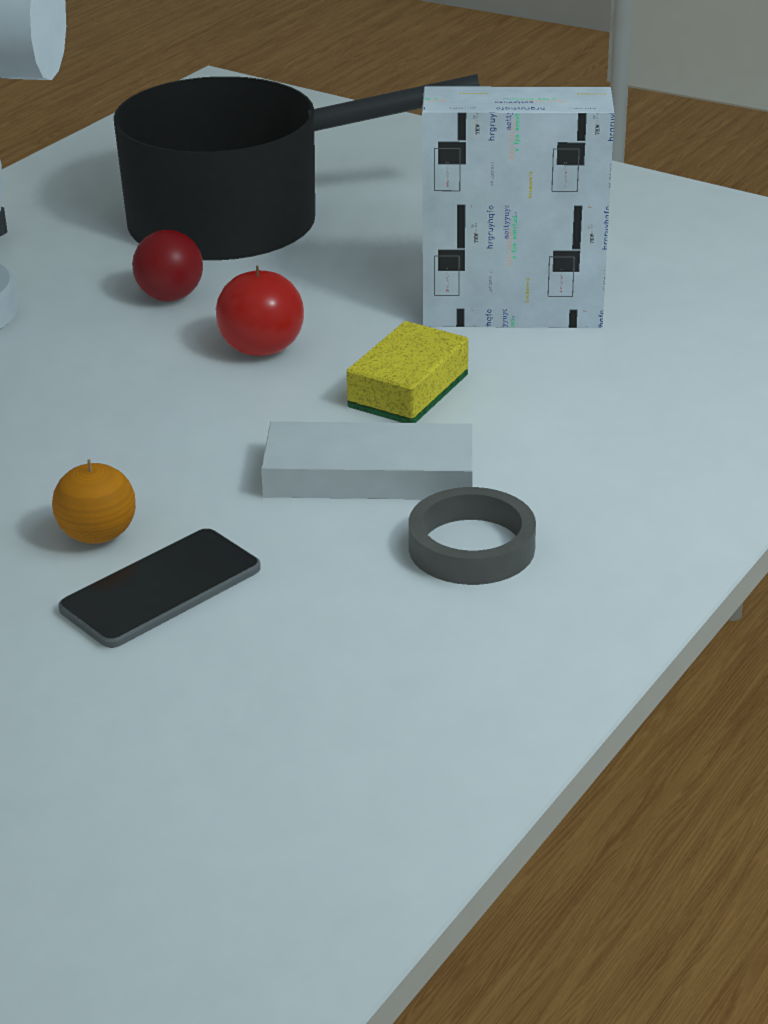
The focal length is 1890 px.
**Question:** Say how much deeper the ball at 167,265 sits than the box at 366,459.
1. 0.05 m
2. 0.11 m
3. 0.25 m
**Answer:** 3

**Question:** Identify the one closer to the camera: pixel 351,949 or the sponge at 407,372.
1. the sponge at 407,372
2. pixel 351,949
**Answer:** 2

**Question:** Can you tell if pixel 638,914 is more than 1 m away from the camera?
1. No
2. Yes
**Answer:** 2

**Question:** Pixel 399,318 or pixel 339,541, which one's closer?
1. pixel 339,541
2. pixel 399,318
**Answer:** 1

**Question:** What's the distance from my viewpoint to pixel 451,536?
1. 6.28 m
2. 12.98 m
3. 1.47 m
4. 3.03 m
**Answer:** 3

**Question:** From this vantage point, how far off is pixel 531,400?
1. 5.92 m
2. 3.11 m
3. 1.64 m
**Answer:** 3

**Question:** Estimate the camera's range to pixel 201,701.
1. 2.00 m
2. 1.30 m
**Answer:** 2

**Question:** How far from the ball at 167,265 is the sponge at 407,372?
1. 0.29 m
2. 0.17 m
3. 0.10 m
**Answer:** 1

